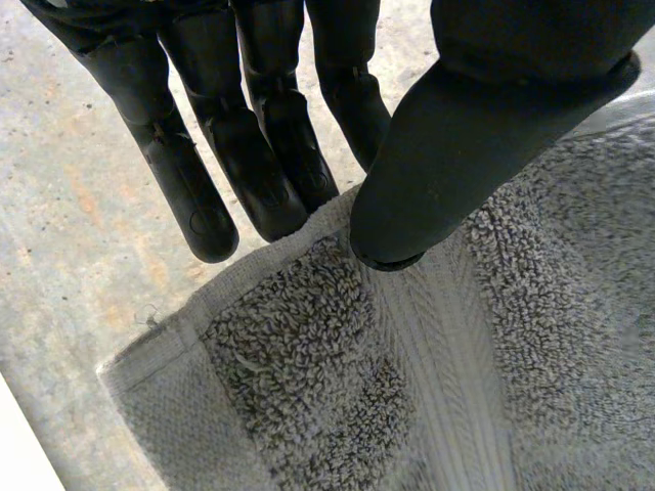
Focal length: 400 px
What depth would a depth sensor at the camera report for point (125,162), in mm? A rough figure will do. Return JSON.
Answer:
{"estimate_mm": 670}
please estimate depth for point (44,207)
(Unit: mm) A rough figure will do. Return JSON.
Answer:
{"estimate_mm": 634}
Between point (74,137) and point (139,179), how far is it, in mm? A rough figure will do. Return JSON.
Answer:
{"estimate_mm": 121}
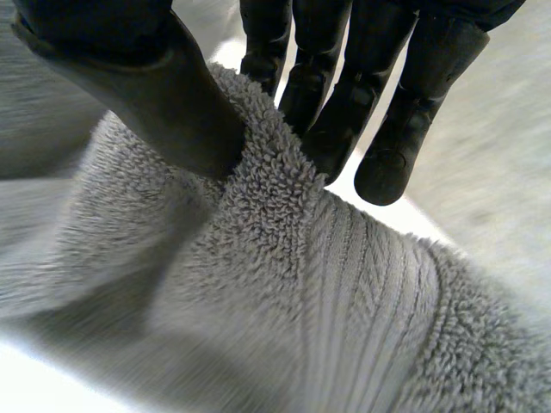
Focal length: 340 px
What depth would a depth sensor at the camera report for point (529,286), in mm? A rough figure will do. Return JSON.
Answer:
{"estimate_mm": 548}
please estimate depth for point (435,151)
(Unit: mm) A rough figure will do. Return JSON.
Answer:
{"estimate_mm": 625}
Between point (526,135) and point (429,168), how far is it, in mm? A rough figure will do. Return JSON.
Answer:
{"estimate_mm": 155}
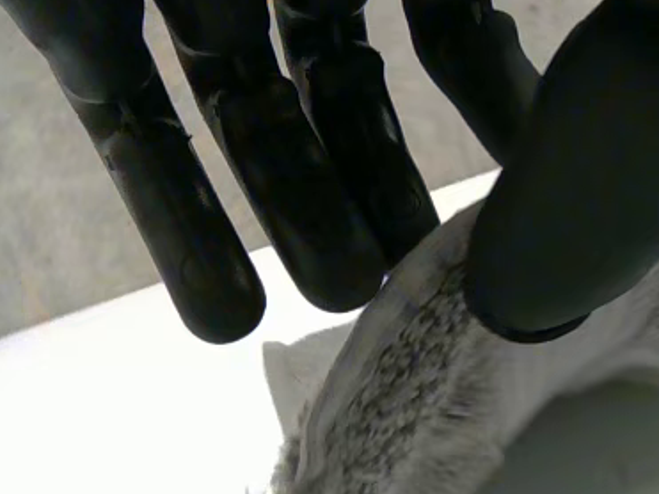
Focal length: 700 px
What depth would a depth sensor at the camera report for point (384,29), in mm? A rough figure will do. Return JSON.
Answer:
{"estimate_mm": 718}
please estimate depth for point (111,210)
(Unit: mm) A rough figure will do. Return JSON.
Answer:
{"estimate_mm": 717}
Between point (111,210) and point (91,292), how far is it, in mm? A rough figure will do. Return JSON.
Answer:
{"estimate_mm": 86}
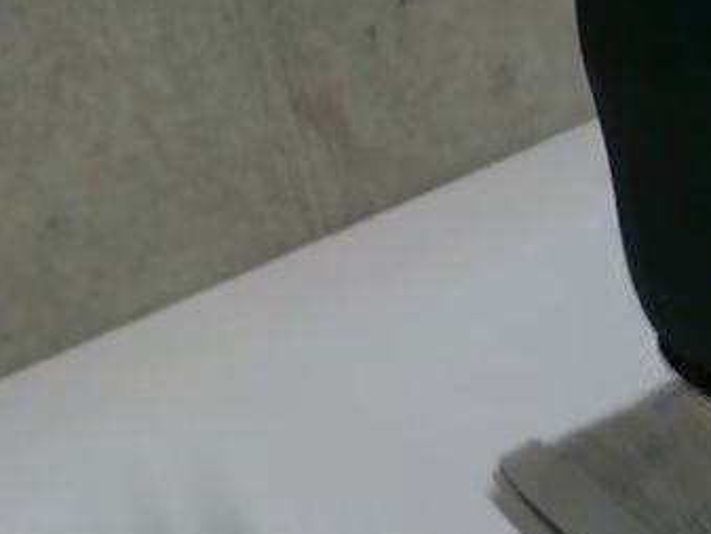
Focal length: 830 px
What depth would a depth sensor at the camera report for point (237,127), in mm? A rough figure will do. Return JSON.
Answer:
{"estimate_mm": 673}
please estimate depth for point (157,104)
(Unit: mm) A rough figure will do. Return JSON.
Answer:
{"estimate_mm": 641}
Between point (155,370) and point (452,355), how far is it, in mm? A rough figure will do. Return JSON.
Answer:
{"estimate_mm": 218}
